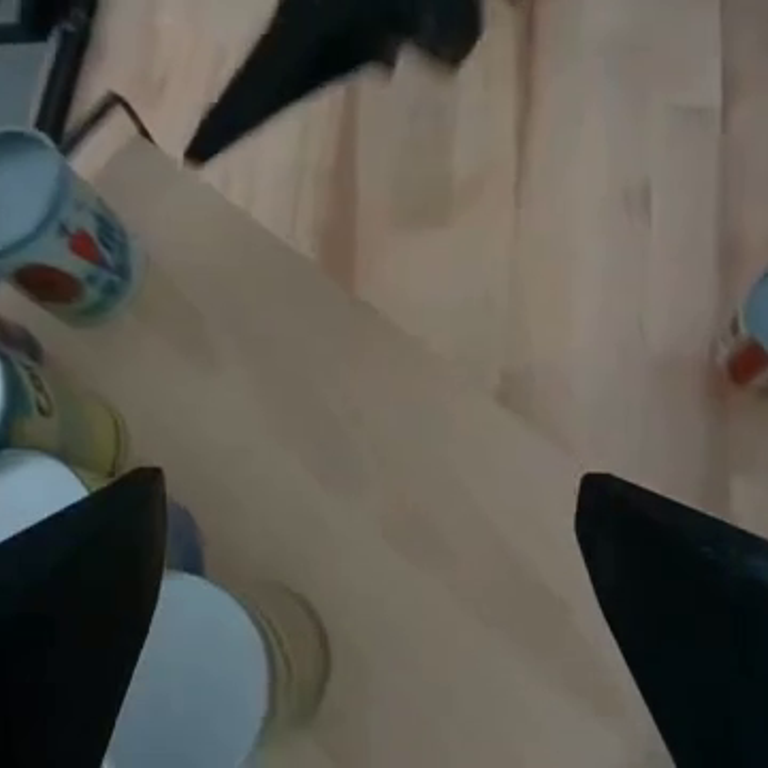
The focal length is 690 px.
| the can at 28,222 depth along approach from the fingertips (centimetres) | 20.0 |
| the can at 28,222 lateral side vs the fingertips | left |
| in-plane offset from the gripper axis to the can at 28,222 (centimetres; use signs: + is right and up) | -13.6, 2.3 |
